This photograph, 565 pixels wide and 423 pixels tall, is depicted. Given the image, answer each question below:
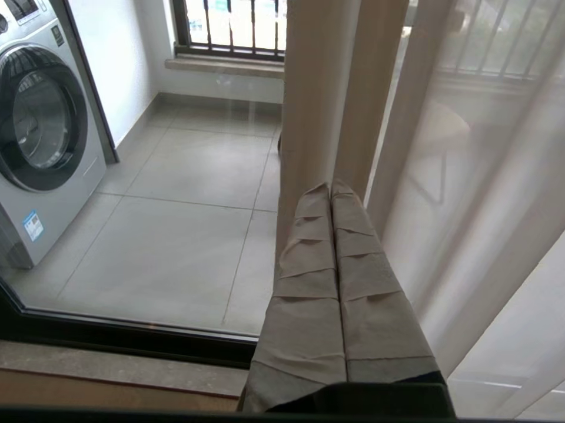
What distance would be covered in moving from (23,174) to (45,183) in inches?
4.49

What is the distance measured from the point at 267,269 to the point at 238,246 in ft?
0.558

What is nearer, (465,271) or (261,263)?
(465,271)

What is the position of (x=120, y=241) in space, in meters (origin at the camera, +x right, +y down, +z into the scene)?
(-0.660, 0.124, 1.585)

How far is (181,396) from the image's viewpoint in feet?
3.670

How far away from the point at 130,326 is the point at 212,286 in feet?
1.092

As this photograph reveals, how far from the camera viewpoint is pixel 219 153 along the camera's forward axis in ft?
6.552

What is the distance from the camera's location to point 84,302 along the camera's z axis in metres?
1.382

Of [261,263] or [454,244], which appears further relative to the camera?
[261,263]

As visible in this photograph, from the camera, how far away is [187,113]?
2.241m

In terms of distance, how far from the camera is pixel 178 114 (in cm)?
223.0

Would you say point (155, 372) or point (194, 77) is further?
point (194, 77)

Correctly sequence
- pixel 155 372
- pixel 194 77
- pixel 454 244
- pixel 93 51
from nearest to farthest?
pixel 454 244 < pixel 155 372 < pixel 93 51 < pixel 194 77

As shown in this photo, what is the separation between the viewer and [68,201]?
5.104 ft

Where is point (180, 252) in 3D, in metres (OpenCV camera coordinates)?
(-0.408, 0.170, 1.553)

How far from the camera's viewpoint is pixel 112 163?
189.1cm

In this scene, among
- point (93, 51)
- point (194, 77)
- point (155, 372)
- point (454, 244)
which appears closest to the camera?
point (454, 244)

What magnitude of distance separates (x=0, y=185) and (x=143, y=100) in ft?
3.529

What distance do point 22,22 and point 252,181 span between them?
1024mm

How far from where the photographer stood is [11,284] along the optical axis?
4.449ft

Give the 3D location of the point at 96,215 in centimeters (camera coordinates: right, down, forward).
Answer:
(-80.3, 1.9, 168.1)

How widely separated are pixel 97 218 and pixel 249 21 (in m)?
1.333

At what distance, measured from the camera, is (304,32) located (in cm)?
28.4
